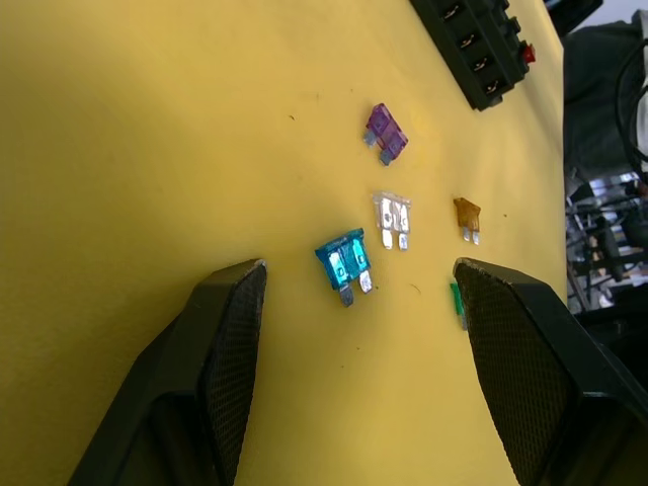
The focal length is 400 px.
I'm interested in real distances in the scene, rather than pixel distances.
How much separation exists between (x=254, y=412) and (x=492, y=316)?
5.3 centimetres

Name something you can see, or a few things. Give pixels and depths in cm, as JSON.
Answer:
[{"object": "teal fuse", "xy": [342, 262], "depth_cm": 11.1}]

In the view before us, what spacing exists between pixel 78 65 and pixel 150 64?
0.050 ft

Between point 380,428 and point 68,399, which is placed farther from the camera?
point 380,428

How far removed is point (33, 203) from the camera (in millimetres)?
68

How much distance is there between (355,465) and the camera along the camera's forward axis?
10.2 cm

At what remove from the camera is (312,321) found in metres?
0.104

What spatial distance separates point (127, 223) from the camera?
78mm

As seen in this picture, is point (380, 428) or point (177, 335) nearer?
point (177, 335)

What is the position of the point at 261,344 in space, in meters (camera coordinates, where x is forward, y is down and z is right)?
(0.092, 0.024, -0.014)

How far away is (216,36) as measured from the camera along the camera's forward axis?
0.343ft

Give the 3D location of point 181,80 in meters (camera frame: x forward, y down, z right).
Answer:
(0.094, -0.038, -0.034)

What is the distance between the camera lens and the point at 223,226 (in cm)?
9.3

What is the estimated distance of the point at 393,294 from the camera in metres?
0.133

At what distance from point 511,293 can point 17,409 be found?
8.2 cm

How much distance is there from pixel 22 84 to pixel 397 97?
0.134 meters

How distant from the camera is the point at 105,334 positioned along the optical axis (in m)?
0.071
